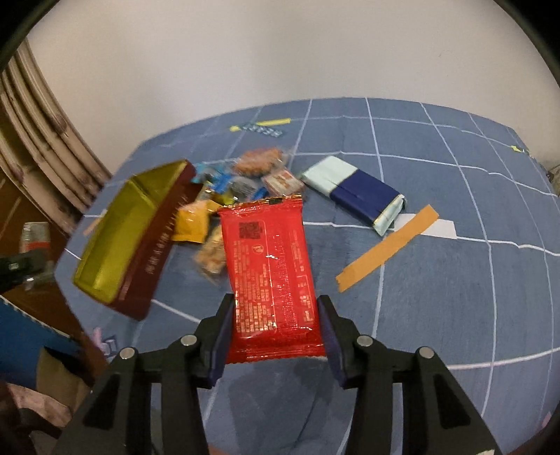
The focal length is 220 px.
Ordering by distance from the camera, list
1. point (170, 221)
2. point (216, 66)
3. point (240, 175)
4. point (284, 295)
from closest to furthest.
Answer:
point (284, 295) < point (170, 221) < point (240, 175) < point (216, 66)

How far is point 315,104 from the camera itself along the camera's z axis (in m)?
0.393

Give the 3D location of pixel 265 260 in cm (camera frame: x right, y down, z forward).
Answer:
(-0.6, 1.2, 12.9)

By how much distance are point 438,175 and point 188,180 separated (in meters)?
0.344

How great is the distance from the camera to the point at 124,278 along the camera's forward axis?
188mm

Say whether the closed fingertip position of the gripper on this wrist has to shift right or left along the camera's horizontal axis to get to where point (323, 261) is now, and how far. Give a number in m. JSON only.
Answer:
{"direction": "right", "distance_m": 0.043}

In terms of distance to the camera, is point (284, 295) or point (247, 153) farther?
point (247, 153)

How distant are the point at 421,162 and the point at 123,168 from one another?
0.794 meters

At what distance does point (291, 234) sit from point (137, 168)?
0.576 meters

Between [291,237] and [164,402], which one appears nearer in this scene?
[164,402]

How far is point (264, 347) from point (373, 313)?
0.321ft

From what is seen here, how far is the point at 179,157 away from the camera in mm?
427

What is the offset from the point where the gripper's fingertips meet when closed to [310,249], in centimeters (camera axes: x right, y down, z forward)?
(3.2, -2.9, 7.5)

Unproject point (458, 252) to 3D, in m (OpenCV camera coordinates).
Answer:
(0.177, 0.010, 0.153)

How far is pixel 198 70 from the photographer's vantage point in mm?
397

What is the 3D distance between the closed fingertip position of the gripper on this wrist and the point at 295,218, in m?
0.055

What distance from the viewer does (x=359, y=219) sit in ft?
0.678

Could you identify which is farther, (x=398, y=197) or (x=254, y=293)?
(x=398, y=197)

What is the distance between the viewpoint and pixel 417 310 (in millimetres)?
142

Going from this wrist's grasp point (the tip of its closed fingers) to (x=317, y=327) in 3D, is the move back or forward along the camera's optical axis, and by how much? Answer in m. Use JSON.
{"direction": "back", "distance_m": 0.020}

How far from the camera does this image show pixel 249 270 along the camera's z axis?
127 millimetres

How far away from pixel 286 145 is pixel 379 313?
278 mm

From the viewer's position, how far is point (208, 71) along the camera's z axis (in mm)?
397

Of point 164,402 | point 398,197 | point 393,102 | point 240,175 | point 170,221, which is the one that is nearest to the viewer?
point 164,402

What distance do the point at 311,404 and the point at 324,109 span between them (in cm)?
46.7

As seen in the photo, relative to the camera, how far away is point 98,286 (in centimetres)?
27.2

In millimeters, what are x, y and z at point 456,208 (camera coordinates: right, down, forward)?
(203, -37, 176)
